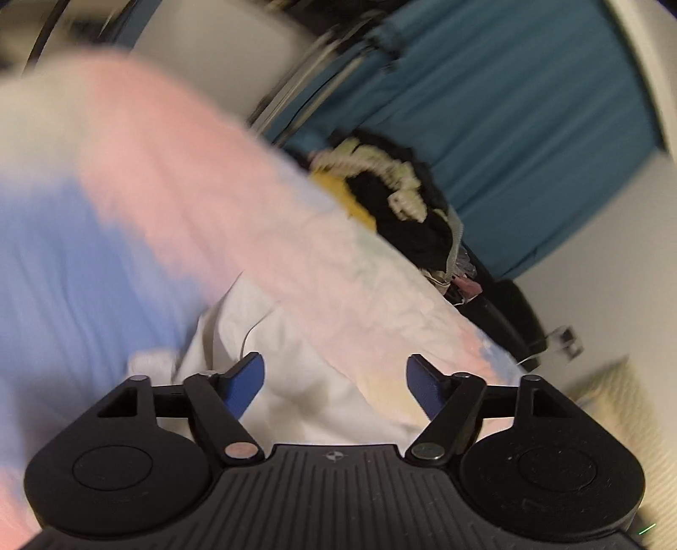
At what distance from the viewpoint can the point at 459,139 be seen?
4.544 ft

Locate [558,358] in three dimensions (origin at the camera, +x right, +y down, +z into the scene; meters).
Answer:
(1.216, 0.408, 1.375)

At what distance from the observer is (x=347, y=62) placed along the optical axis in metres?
0.94

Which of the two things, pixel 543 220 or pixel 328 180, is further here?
pixel 543 220

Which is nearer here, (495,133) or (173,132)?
(173,132)

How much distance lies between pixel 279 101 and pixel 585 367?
1.88 meters

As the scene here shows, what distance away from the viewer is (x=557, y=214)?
1580 millimetres

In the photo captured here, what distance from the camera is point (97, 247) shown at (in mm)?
193

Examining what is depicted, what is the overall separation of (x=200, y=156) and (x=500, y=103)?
4.975 feet

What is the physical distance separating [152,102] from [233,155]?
0.14 meters

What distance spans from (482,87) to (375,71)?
53.8 centimetres

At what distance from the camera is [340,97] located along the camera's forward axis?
4.110 ft

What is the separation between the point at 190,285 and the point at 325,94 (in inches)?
40.53

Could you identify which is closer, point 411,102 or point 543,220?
point 411,102

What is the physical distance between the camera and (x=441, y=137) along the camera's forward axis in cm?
138.9

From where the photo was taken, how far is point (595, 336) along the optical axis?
48.62 inches

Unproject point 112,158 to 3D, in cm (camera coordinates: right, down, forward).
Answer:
(-22.1, -12.5, 24.1)

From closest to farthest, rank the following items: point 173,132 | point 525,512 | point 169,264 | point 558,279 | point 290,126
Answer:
point 525,512, point 169,264, point 173,132, point 290,126, point 558,279

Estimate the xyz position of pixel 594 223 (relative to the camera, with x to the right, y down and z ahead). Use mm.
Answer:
(1701, -397, 1525)

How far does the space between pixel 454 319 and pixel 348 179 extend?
2.495ft

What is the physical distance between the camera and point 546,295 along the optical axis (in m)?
1.64

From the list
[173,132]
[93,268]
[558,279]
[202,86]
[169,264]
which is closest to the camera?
[93,268]

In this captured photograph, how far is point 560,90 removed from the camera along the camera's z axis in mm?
1110
